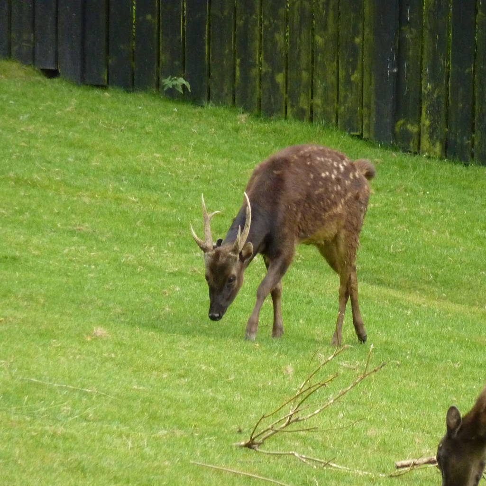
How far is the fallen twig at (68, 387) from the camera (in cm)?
2290.0
